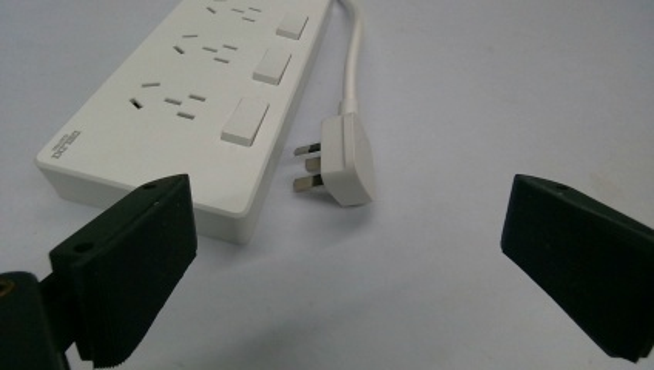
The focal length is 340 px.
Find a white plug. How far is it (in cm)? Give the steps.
Pixel: (344, 162)
Edges: (333, 117), (333, 196)
Span in the image = 196 - 117 = 79 px
Real span ≈ 3.6 cm
Depth = focal length · real span / span in the image = 340 · 3.6 / 79 = 15.5 cm
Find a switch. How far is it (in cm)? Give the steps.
Pixel: (239, 130)
Edges: (232, 115), (258, 127)
Span in the image = √((258 - 232)² + (127 - 115)²) = 29 px
Real span ≈ 1.3 cm
Depth = focal length · real span / span in the image = 340 · 1.3 / 29 = 15.2 cm
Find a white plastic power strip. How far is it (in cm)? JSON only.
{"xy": [188, 113], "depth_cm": 15.3}
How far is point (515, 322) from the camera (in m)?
0.147
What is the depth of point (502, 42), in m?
0.285
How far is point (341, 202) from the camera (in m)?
0.157
